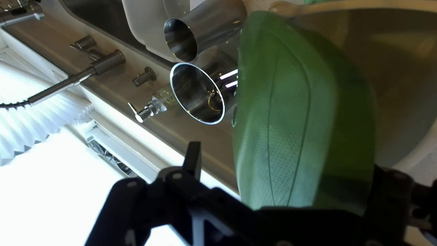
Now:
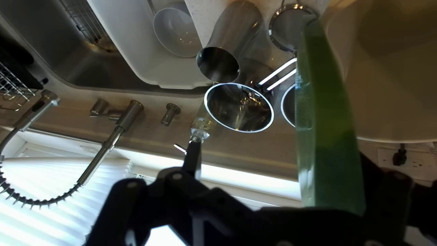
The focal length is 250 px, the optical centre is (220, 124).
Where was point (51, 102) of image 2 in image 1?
[33, 14]
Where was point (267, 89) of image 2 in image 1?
[226, 85]
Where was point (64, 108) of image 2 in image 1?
[53, 29]
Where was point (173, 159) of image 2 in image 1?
[128, 119]
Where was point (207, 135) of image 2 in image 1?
[164, 109]
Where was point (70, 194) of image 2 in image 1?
[15, 107]
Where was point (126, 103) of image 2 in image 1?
[110, 50]
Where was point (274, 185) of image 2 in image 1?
[204, 180]
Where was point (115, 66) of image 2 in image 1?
[119, 13]
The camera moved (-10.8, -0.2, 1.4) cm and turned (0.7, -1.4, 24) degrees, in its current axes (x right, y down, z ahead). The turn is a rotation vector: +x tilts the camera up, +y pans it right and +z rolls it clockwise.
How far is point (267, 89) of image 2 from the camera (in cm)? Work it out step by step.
Same point in image 1: (226, 85)
Lens distortion: small
Corrected for the turn = (226, 85) rotated by (-0.7, 1.4, -24) degrees = (216, 88)
Parallax in x = 216 - 267 = -51 px
Pixels from centre = 216 - 220 = -4 px
Depth = (focal length * move right - pixels from centre * move ahead) / parallax = (250 * (-10.8) - (-4) * 1.4) / (-51) = (-2700 - (-5.6)) / (-51) = -2694.4 / (-51) = 52.8 cm
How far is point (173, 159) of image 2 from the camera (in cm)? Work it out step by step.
Same point in image 1: (128, 119)
Lens distortion: small
Corrected for the turn = (128, 119) rotated by (-0.7, 1.4, -24) degrees = (141, 158)
Parallax in x = 141 - 173 = -32 px
Pixels from centre = 141 - 220 = -79 px
Depth = (focal length * move right - pixels from centre * move ahead) / parallax = (250 * (-10.8) - (-79) * 1.4) / (-32) = (-2700 - (-110.6)) / (-32) = -2589.4 / (-32) = 80.9 cm
